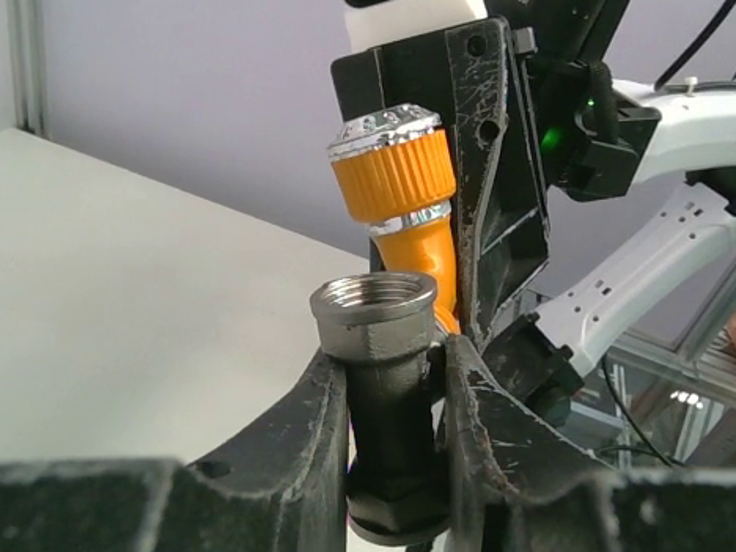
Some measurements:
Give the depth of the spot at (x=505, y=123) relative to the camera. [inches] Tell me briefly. From the lens, the spot at (x=505, y=123) is about 8.9in away.
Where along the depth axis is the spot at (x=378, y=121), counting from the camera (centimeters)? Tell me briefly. Measured from the camera, the spot at (x=378, y=121) is 19.3cm away.
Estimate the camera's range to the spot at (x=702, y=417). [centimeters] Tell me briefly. The range from the camera to the spot at (x=702, y=417) is 107.1cm.
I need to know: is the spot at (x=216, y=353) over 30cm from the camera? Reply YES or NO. YES
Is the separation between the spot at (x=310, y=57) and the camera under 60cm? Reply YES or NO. NO
